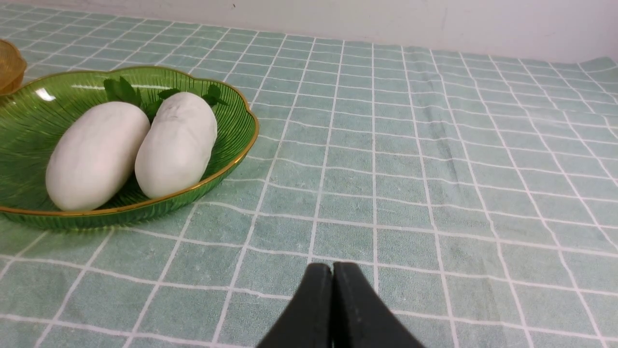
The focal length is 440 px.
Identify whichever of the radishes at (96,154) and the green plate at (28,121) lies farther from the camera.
The green plate.
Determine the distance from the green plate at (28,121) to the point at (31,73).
6.4 in.
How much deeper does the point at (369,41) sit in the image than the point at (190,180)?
15.1 in.
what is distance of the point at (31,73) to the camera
21.1 in.
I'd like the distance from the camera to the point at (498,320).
11.5 in.
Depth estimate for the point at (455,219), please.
14.7 in.
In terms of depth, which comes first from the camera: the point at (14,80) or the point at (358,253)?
The point at (358,253).
